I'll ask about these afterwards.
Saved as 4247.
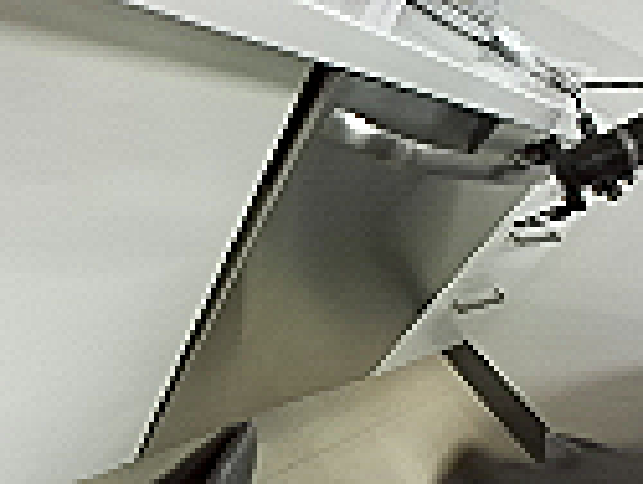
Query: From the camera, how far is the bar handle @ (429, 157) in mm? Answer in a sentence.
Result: The bar handle @ (429, 157) has a depth from the camera of 547 mm.
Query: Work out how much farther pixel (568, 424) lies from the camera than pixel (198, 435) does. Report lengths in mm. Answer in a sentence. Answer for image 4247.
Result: The camera's distance to pixel (568, 424) is greater than its distance to pixel (198, 435) by 458 mm.
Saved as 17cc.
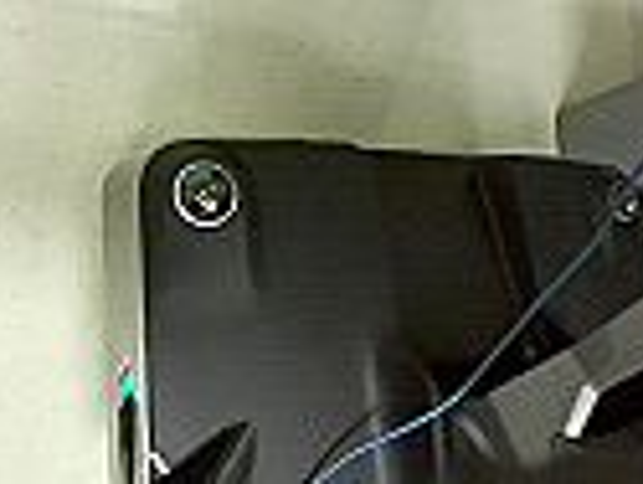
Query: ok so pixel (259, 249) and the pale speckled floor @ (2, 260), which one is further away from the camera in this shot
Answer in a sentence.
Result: Given pixel (259, 249) and the pale speckled floor @ (2, 260), the farther one from the lens is the pale speckled floor @ (2, 260).
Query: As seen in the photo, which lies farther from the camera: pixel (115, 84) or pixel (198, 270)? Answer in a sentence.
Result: Comparing how far pixel (115, 84) and pixel (198, 270) are from the camera, the farther is pixel (115, 84).
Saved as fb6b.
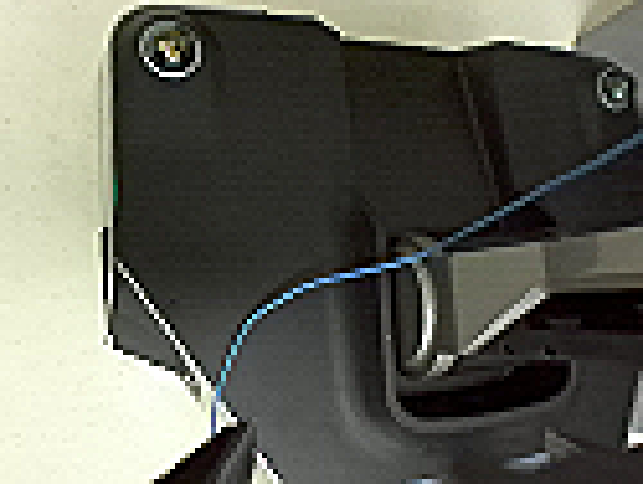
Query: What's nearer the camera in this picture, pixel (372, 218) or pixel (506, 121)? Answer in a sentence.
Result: Of pixel (372, 218) and pixel (506, 121), the camera is closer to pixel (372, 218).
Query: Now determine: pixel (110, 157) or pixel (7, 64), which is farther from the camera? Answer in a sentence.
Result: Comparing pixel (7, 64) and pixel (110, 157), the more distant object is pixel (7, 64).
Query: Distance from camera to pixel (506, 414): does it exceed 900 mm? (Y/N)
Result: N.
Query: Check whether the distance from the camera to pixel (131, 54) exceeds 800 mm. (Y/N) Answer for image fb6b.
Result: N.
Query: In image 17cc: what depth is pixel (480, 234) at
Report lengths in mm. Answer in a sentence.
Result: The estimated depth of pixel (480, 234) from the camera is 549 mm.
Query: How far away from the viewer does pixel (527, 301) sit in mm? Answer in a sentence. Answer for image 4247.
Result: Measured from the camera, pixel (527, 301) is 1400 mm away.
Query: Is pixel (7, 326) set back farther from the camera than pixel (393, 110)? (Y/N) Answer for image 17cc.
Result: N.
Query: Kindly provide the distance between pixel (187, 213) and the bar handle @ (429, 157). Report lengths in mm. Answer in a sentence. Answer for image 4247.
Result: The distance from pixel (187, 213) to the bar handle @ (429, 157) is 281 mm.
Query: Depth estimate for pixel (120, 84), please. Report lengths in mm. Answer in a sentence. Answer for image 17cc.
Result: In camera coordinates, pixel (120, 84) has a depth of 633 mm.
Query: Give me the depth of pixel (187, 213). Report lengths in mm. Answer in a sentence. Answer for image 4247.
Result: Looking through the camera, pixel (187, 213) is about 476 mm away.
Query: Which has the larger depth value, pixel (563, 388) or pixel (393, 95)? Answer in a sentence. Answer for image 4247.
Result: Looking at pixel (563, 388) and pixel (393, 95), the one further back is pixel (563, 388).
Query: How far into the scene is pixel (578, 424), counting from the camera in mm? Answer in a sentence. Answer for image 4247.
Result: The camera depth at pixel (578, 424) is 1327 mm.
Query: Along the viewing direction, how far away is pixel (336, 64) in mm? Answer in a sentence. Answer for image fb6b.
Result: Pixel (336, 64) lies at roughly 469 mm from the camera.
